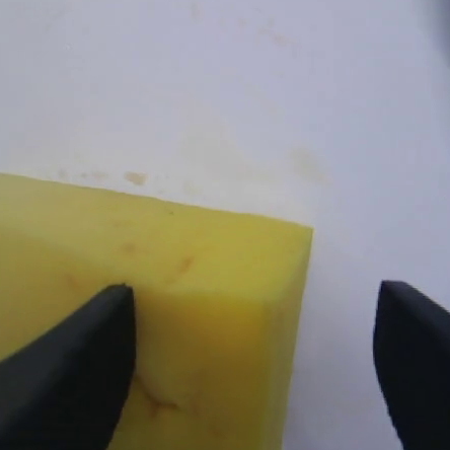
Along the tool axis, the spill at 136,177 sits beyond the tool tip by 7 centimetres.
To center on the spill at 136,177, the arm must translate left.
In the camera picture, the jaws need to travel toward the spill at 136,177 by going up.
